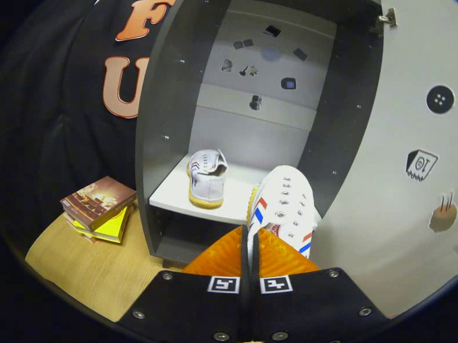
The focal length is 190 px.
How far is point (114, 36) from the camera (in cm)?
46.0
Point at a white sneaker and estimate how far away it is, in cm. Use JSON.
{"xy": [206, 166], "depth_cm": 40.3}
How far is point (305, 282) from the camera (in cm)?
6.0
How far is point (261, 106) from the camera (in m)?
0.532
